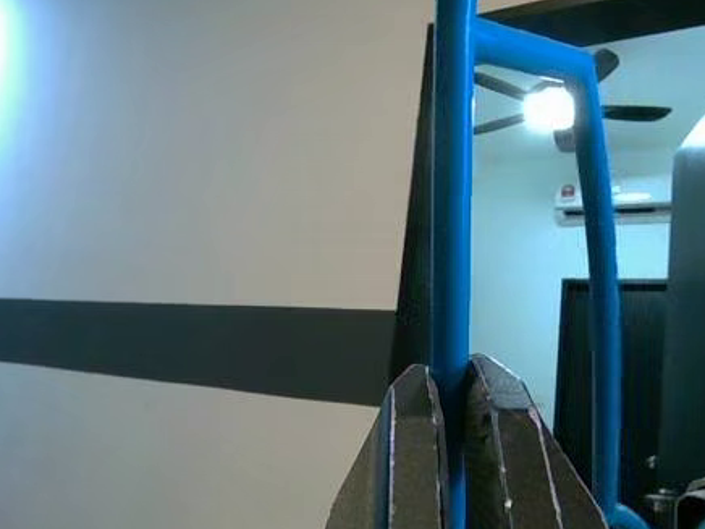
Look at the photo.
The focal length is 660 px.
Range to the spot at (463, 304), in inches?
3.8 inches
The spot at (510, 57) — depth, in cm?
10.6 centimeters
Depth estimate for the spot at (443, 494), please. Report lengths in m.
0.074 meters
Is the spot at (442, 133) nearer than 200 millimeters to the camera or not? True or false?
True
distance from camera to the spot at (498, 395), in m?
0.085 meters
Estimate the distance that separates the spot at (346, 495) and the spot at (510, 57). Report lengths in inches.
2.8 inches
